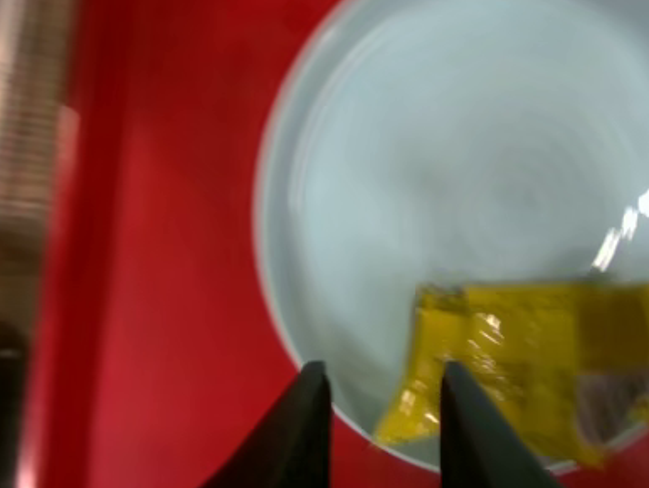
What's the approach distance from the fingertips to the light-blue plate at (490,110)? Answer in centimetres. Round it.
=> 12 cm.
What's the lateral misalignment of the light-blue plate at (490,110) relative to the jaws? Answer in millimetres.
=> Right 37 mm.
